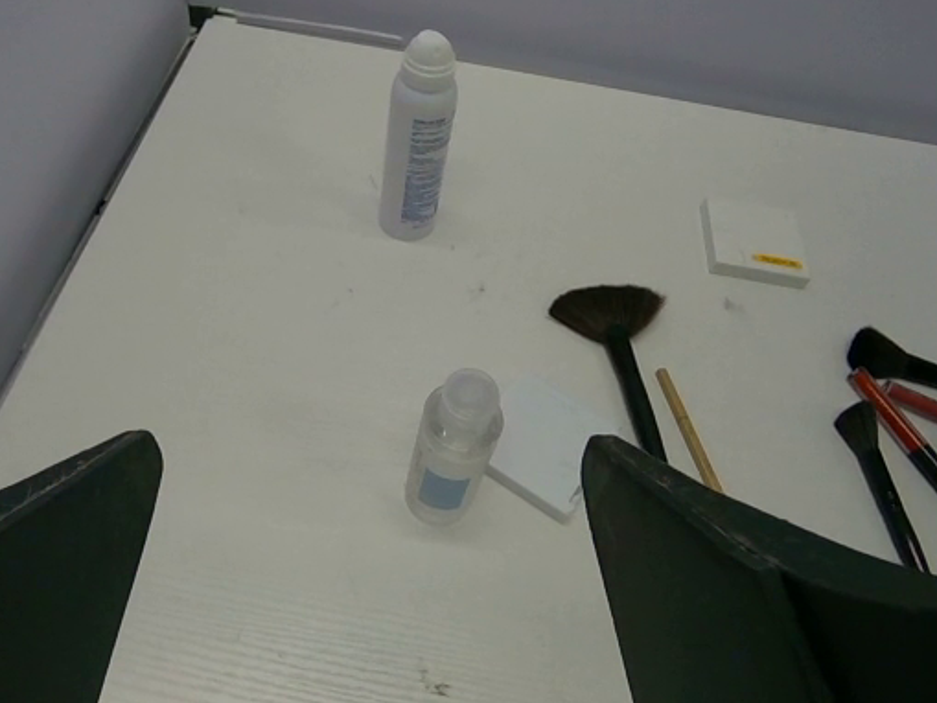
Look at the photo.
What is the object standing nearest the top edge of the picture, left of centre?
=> It is a white bottle with a rounded cap and blue printed text on its side.
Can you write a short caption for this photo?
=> Bottles, makeup brushes and small white boxes on a white table, seen between dark gripper fingers.
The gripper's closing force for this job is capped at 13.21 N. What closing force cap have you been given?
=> 13.21 N
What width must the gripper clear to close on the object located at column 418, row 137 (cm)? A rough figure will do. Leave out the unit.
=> 4
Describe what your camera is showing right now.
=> A white tabletop holds a white spray-style bottle, a small clear bottle, several black-handled brushes, some slim tubes, a thin tan stick and two flat white items, with dark gripper fingers in the foreground.
